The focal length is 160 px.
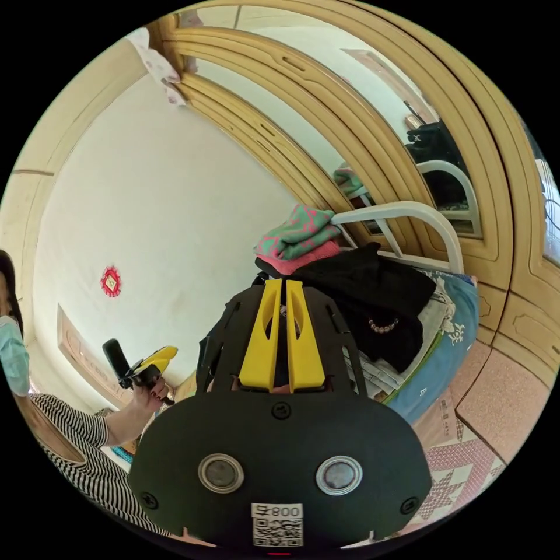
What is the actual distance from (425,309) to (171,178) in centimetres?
128.2

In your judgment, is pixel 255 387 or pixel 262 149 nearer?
pixel 255 387

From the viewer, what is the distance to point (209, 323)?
1.010 m

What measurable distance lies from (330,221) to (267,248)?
0.262 m

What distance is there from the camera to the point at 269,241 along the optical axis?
0.542 metres

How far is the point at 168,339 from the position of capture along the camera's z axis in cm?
95.2

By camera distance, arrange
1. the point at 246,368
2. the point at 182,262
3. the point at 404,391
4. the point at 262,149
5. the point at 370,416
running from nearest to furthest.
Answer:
1. the point at 370,416
2. the point at 246,368
3. the point at 404,391
4. the point at 262,149
5. the point at 182,262

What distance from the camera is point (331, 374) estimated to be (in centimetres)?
6.1

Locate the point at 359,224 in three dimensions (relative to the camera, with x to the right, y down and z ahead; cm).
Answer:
(33.5, -25.7, 63.4)

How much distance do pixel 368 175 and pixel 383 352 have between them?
0.476 meters

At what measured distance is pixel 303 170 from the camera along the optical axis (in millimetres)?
579

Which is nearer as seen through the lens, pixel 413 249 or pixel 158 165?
pixel 413 249

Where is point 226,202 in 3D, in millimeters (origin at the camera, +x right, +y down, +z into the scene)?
(-332, -480, 860)

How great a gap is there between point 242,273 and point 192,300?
36.9 cm

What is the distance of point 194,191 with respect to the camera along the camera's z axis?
0.790m

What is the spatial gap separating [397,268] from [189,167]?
115.4cm

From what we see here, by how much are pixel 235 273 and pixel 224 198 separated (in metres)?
0.459

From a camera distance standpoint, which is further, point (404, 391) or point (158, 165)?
point (158, 165)

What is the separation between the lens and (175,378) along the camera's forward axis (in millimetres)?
1043

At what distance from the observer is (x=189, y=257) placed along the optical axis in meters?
0.878

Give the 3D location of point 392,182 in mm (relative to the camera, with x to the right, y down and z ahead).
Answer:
(305, -283, 339)

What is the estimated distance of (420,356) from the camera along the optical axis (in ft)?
0.743

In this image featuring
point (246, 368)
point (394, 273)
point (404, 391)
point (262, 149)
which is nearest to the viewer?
point (246, 368)
